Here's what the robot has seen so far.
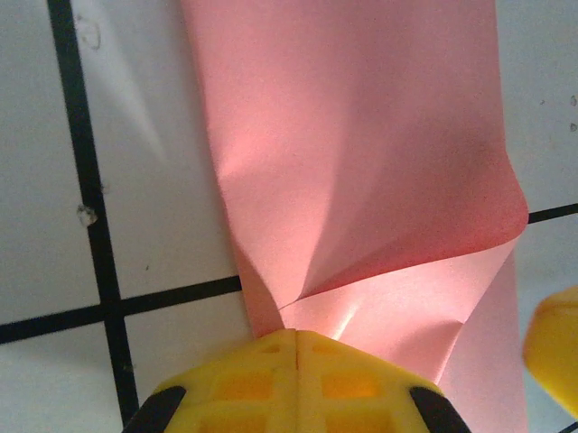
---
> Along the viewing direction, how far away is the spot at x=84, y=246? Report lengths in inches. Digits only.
2.9
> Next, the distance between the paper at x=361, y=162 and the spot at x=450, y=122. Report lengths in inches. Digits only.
1.4
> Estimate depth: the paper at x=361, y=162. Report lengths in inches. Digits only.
3.8
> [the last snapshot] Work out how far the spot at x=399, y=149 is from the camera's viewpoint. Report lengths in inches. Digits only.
4.0
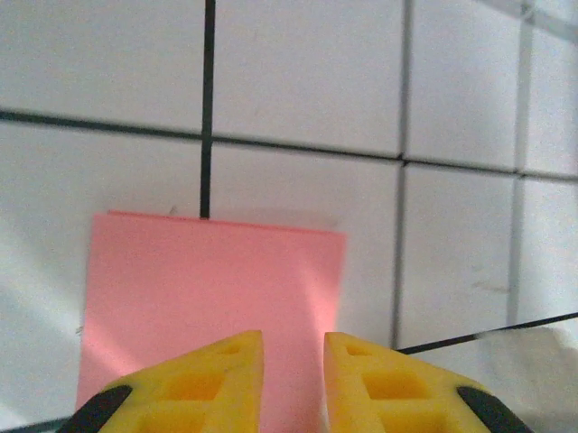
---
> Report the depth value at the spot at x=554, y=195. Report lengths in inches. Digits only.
9.7
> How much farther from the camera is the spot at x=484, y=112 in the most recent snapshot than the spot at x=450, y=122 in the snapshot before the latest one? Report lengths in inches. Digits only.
3.9
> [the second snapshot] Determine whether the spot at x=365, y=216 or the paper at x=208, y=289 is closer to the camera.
paper at x=208, y=289
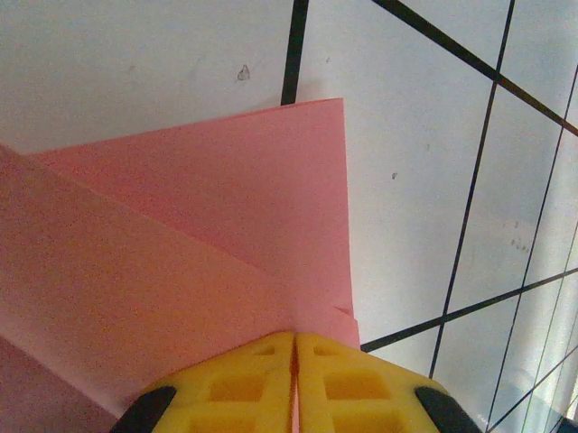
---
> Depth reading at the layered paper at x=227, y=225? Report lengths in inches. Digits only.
2.8
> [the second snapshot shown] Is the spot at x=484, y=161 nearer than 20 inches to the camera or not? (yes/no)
yes
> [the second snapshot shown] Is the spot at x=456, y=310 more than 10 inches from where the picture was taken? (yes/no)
no
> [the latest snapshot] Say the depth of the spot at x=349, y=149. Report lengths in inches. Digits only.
3.6
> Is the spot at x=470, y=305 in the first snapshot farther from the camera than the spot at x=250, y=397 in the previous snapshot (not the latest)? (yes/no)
yes
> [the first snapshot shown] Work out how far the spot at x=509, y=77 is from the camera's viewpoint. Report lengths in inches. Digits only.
4.6
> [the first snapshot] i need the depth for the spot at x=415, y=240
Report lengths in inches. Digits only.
4.3
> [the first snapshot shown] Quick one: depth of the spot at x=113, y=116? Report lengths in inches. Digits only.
2.8
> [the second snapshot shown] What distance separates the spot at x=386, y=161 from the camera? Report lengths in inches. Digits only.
7.0
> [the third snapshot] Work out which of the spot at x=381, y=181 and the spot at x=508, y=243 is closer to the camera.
spot at x=381, y=181
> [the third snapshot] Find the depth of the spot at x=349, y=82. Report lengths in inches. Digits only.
3.4
